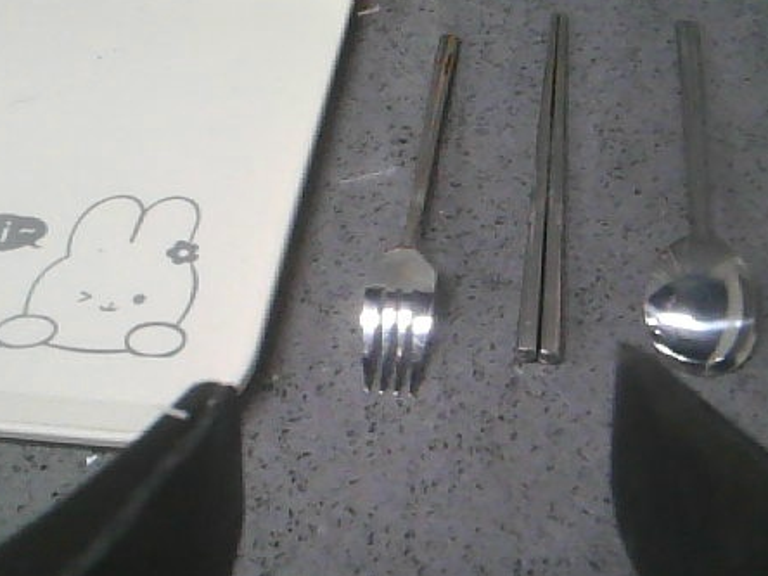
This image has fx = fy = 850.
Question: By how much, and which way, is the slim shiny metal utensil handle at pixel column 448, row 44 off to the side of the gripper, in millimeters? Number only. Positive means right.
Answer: 10

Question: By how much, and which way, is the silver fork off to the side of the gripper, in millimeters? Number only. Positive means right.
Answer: -10

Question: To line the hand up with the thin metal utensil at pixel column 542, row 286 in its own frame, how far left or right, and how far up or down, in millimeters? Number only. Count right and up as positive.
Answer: (40, -60)

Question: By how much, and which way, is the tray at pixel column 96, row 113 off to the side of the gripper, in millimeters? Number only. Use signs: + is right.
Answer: -142

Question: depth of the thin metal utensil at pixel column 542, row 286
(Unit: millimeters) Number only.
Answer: 298

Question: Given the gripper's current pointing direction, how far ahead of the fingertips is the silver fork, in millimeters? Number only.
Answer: 166

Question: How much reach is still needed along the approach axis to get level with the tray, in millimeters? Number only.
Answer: 260

